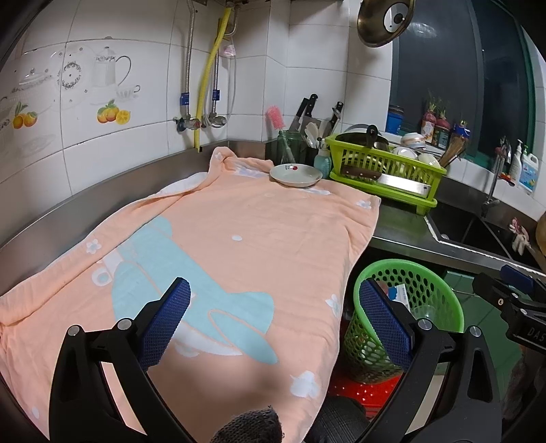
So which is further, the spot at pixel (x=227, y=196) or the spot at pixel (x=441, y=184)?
I think the spot at pixel (x=441, y=184).
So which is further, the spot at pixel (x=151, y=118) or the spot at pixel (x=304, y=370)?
I think the spot at pixel (x=151, y=118).
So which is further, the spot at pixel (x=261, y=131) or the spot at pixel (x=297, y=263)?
I think the spot at pixel (x=261, y=131).
